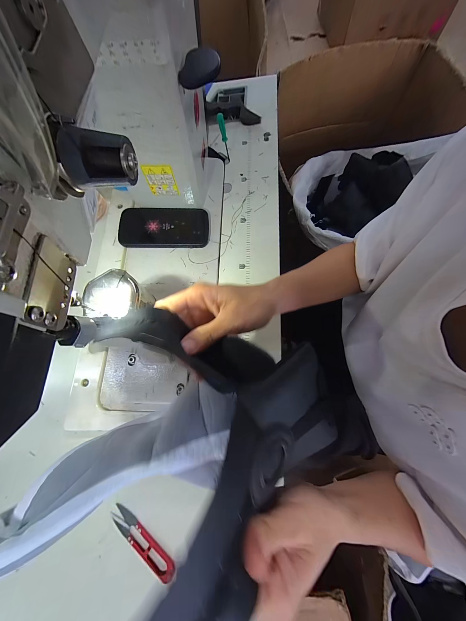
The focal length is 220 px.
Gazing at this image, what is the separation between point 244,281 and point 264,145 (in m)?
0.317

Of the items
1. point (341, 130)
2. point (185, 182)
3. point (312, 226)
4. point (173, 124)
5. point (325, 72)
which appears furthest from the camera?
point (341, 130)

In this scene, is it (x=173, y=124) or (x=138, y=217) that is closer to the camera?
(x=173, y=124)

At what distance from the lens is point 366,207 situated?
2.178 ft

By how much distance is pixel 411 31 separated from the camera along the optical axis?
4.628 ft

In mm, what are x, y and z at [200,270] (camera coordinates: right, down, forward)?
(-61, -75, 414)

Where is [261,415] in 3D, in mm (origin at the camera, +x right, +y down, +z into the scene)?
(21, 78, 163)

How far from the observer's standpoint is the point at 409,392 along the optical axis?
0.793 feet

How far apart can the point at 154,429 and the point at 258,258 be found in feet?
1.036

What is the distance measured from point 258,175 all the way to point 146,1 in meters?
0.304

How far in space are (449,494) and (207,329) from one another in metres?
0.273

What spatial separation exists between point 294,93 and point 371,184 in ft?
1.499

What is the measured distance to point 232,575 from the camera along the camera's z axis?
12.0cm

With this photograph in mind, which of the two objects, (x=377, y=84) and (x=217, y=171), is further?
(x=377, y=84)

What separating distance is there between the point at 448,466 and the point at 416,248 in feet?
0.707

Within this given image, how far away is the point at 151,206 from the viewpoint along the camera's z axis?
434 millimetres

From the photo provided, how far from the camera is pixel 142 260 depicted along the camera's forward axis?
41.5 centimetres

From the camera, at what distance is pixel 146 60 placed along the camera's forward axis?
227 mm

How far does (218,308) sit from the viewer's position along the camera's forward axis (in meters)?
0.226

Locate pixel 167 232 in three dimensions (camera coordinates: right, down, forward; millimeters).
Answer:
(-125, -149, 421)

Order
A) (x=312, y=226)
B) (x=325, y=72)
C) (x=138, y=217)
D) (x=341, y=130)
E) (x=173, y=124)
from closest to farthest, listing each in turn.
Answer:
(x=173, y=124)
(x=138, y=217)
(x=312, y=226)
(x=325, y=72)
(x=341, y=130)

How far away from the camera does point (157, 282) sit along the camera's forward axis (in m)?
0.404

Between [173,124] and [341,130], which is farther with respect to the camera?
[341,130]
